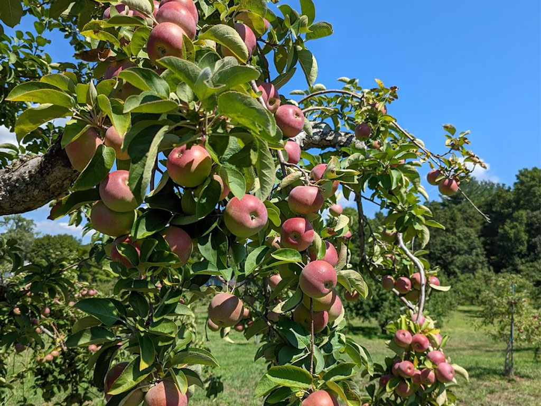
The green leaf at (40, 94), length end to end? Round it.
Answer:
0.1m
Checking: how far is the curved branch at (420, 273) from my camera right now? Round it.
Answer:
1.6m
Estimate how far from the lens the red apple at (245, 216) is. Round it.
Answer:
0.9m
